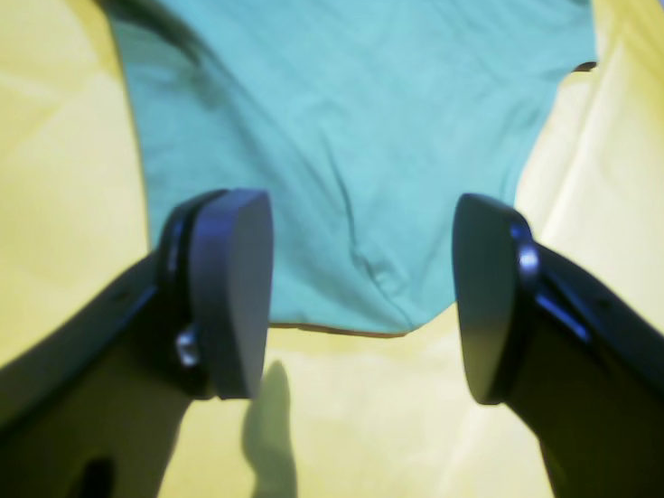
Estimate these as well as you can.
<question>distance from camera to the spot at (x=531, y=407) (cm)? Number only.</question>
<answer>8.5</answer>
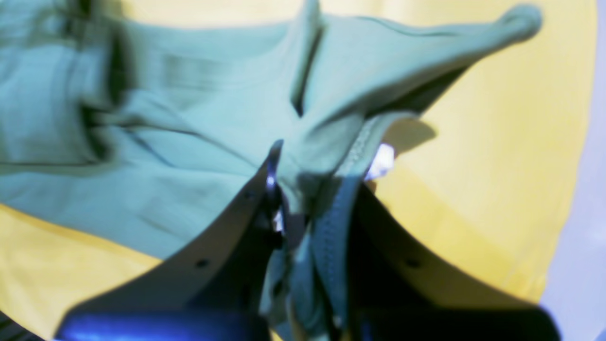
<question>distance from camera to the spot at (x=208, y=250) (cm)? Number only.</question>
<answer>6.0</answer>
